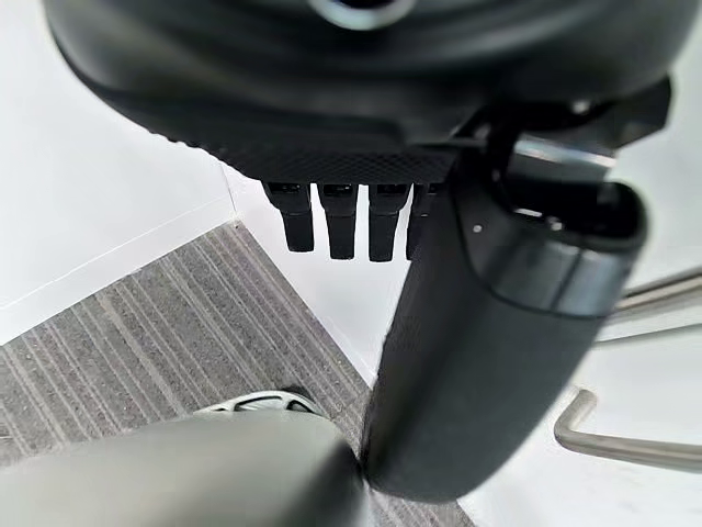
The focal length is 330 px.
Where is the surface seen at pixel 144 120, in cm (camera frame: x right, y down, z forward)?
(-3.5, -2.5, 5.2)

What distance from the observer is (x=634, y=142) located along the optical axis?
0.050 meters

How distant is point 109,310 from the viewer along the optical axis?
0.576m

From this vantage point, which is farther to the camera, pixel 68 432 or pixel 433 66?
pixel 68 432

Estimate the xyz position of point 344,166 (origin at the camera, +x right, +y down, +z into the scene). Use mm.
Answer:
(-5, -23, 68)

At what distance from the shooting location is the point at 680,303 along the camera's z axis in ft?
0.333

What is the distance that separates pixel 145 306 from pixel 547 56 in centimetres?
69.6

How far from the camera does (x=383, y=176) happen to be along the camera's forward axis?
0.071 metres

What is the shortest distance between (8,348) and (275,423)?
0.717 metres

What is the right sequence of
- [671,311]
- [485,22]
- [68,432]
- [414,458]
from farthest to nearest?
[68,432] > [671,311] > [414,458] > [485,22]

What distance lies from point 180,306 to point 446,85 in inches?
26.14

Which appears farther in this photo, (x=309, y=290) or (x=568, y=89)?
(x=309, y=290)

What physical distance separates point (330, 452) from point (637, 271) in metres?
0.123

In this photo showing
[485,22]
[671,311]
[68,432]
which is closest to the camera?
[485,22]

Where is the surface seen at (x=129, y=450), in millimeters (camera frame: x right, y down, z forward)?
(-77, 55, 105)

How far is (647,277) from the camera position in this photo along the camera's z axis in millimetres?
118

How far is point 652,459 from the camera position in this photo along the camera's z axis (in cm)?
12.0

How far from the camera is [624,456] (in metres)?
0.131

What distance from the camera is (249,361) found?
0.595 metres

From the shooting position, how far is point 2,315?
475 mm

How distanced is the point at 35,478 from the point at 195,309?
56.1cm

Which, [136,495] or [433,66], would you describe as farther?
[136,495]

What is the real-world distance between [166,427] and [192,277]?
57.9cm
